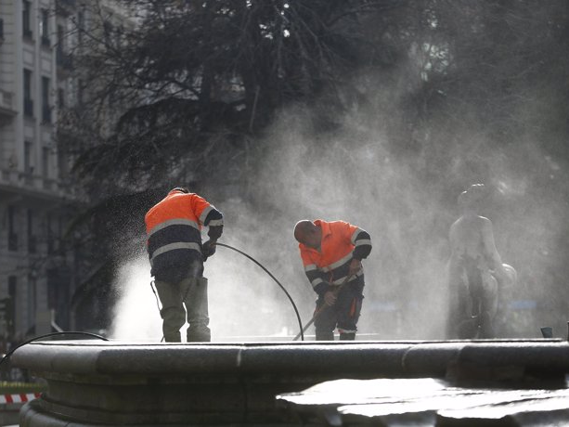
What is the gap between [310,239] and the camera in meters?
13.5

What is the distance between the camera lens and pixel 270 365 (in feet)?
22.5

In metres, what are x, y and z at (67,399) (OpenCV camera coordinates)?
(-1.13, 0.96, 7.98)

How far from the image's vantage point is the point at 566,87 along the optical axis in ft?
91.9

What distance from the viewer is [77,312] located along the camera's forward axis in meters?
29.3

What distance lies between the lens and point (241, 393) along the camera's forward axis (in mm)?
7062

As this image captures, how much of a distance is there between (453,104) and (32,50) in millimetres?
38416

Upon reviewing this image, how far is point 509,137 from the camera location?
88.5 feet

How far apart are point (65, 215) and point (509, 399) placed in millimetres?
31018

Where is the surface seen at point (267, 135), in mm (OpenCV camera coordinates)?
(-294, -1363, 27093)

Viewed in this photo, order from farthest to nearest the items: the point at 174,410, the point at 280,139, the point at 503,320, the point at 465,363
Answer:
the point at 280,139, the point at 503,320, the point at 174,410, the point at 465,363

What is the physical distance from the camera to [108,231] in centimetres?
2777

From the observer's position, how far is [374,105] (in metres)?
27.2

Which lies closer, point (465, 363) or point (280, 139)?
point (465, 363)

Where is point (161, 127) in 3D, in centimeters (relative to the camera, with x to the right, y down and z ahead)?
(-224, -156, 2794)

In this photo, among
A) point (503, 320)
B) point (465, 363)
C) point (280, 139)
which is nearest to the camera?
point (465, 363)

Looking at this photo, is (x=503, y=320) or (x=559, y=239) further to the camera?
(x=559, y=239)

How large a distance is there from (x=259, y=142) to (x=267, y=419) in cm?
2015

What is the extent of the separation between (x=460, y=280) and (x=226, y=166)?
12.7m

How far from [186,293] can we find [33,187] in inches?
2000

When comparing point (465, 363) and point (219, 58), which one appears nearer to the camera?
point (465, 363)

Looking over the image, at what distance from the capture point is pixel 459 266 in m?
14.6

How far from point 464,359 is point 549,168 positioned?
73.8 feet
